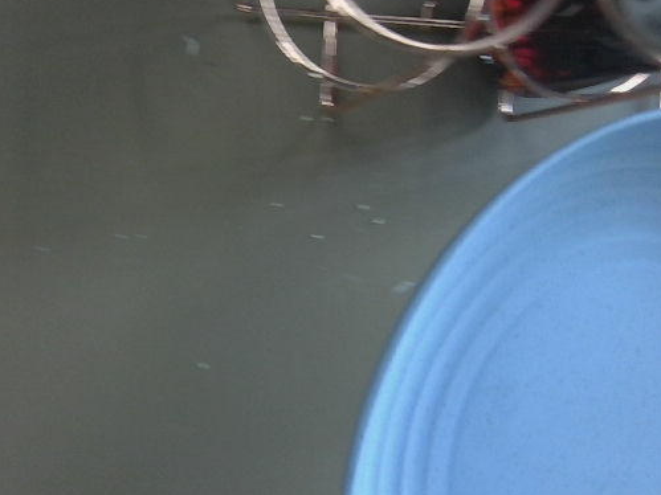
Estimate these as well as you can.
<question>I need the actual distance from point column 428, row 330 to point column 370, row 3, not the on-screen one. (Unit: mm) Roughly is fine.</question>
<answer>171</answer>
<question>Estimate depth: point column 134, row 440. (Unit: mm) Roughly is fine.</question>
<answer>263</answer>
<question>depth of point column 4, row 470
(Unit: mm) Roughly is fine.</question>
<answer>251</answer>
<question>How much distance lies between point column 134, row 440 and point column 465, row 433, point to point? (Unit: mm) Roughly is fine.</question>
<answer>153</answer>
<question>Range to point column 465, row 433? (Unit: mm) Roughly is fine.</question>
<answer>174</answer>
